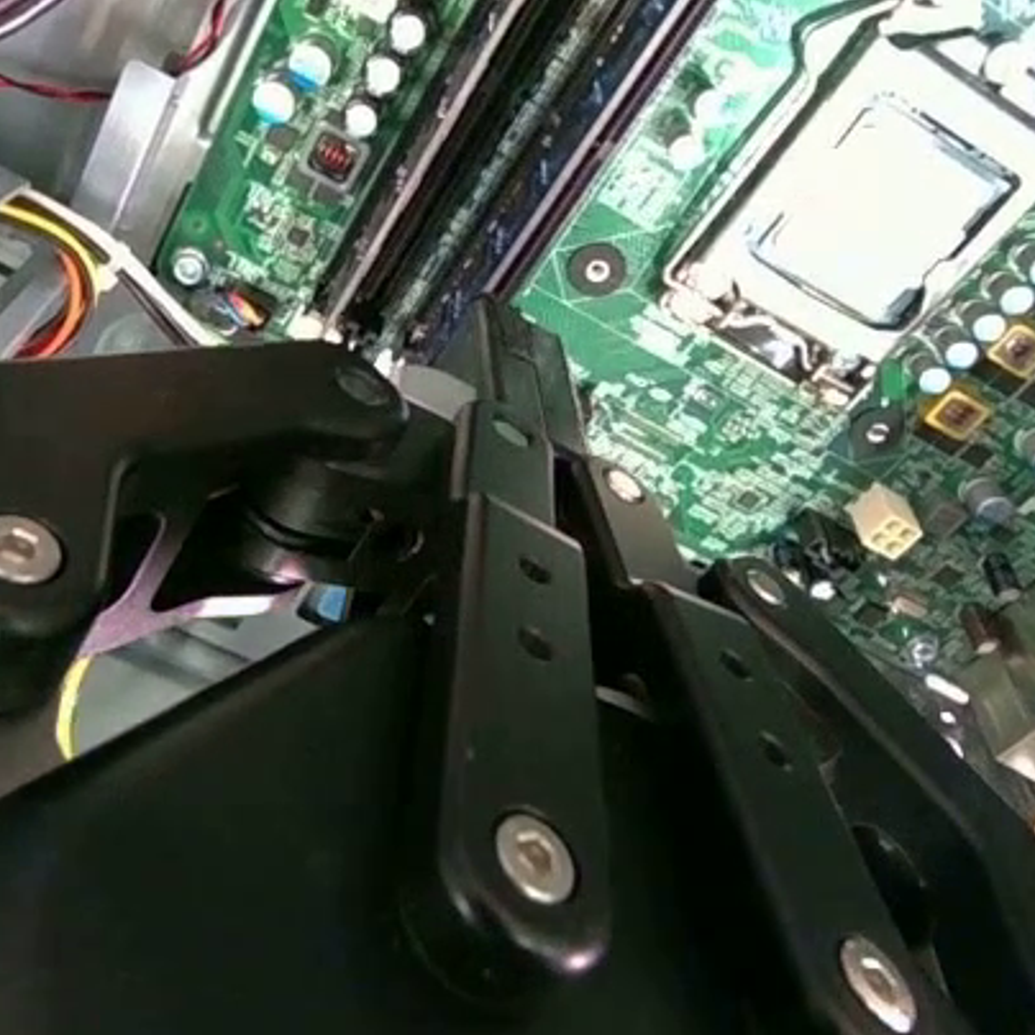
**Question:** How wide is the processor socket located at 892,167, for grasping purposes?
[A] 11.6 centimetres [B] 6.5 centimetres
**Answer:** B

